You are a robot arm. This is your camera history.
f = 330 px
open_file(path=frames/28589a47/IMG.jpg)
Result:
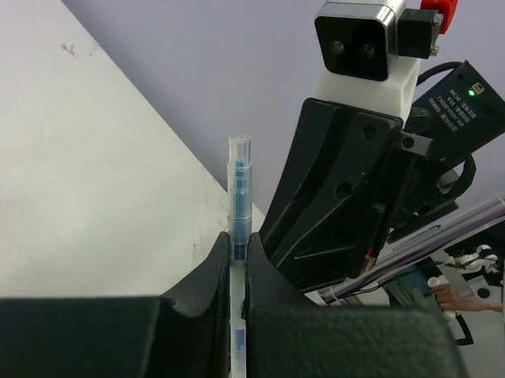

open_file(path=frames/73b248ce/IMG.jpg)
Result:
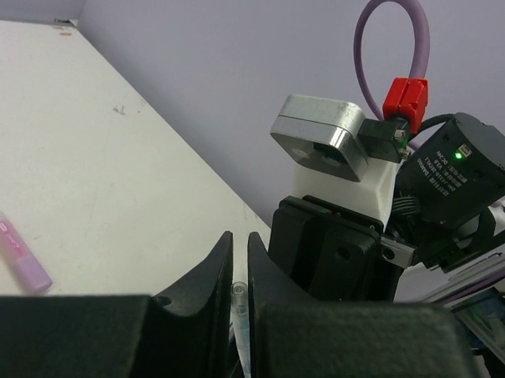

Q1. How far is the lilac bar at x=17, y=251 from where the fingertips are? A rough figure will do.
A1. ~0.35 meters

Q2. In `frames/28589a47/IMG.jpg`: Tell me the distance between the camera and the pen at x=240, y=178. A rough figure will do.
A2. ~0.12 meters

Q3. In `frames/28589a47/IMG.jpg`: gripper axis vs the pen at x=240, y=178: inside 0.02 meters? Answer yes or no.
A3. no

